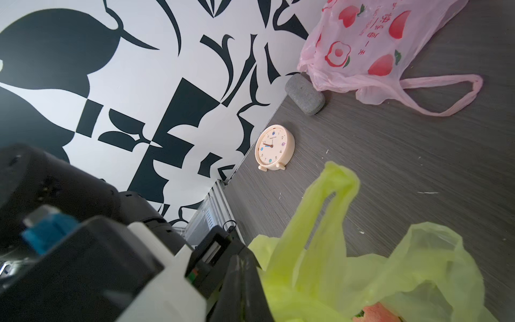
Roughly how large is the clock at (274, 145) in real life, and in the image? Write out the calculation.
Physical span ≈ 12.9 cm
Edges: (274, 124), (274, 169)
Apparent span = 169 - 124 = 45 px
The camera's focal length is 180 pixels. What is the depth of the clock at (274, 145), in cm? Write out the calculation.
Distance from the camera = focal length × physical span / apparent span = 180 × 12.9 / 45 = 51.6 cm
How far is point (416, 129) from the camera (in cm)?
31.5
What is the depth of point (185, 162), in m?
0.64
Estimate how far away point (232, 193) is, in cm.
64.9
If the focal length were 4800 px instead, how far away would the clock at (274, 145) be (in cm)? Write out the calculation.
Distance from the camera = focal length × physical span / apparent span = 4800 × 12.9 / 45 = 1376.0 cm
